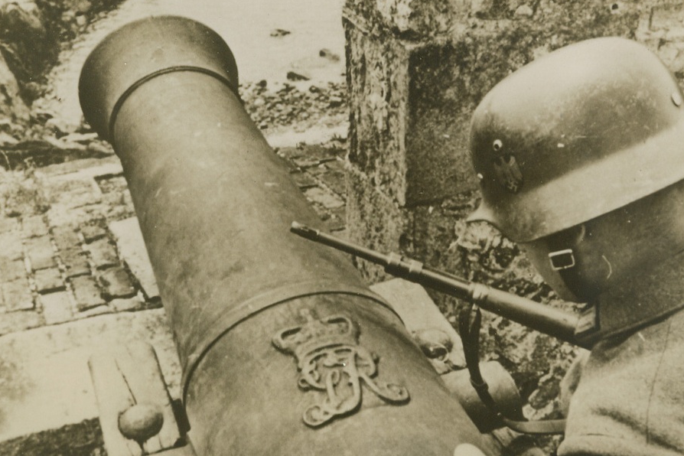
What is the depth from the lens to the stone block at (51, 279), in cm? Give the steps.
Opposite edges: (34, 283), (63, 277)
Real span across the line of sight ≈ 19.4 cm
Apparent span = √((63 - 34)² + (283 - 277)²) = 30 px
Focal length ≈ 640 px
Distance from the camera = focal length · real span / apparent span = 640 · 19.4 / 30 = 413.9 cm
